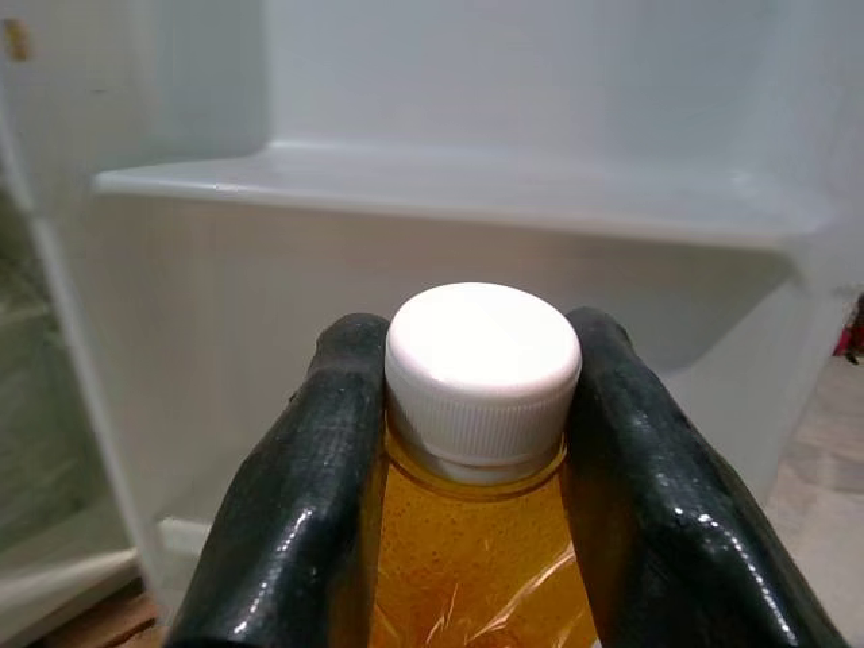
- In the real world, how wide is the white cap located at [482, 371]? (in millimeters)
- 26 millimeters, roughly.
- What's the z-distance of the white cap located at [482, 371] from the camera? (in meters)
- Maybe 0.070 meters.
